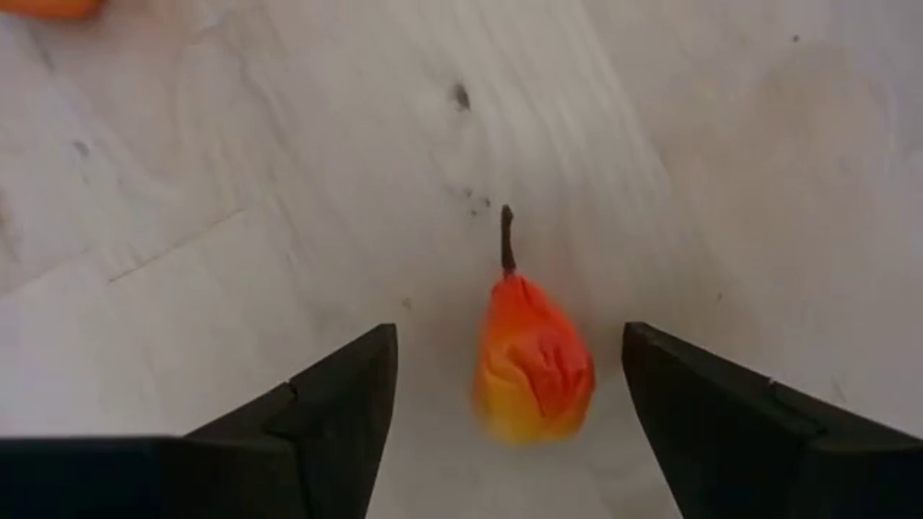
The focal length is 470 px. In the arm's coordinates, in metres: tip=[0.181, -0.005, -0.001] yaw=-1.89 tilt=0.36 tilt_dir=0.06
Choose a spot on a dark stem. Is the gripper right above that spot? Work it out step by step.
Dark stem: at (508, 245)
Where the gripper would land: (507, 340)
Error right in the image ≈ 0.000 m
Error up in the image ≈ 0.022 m
Image right, in the arm's axes = (cos(yaw), sin(yaw)) = (cos(-1.89), sin(-1.89)) = (-0.314, -0.949)
Image up, in the arm's axes = (-sin(yaw), cos(yaw)) = (0.949, -0.314)
Move = error right × image right + error up × image up = 0.000 × (-0.314, -0.949) + 0.022 × (0.949, -0.314) = (0.021, -0.007) m
New position = tip + move = (0.181, -0.005) + (0.021, -0.007) = (0.202, -0.012) m
Distance to move = √(0.021² + (-0.007)²) = 0.022 m
Lined up (within 0.02 m)? 0.022 ≥ 0.02, so no
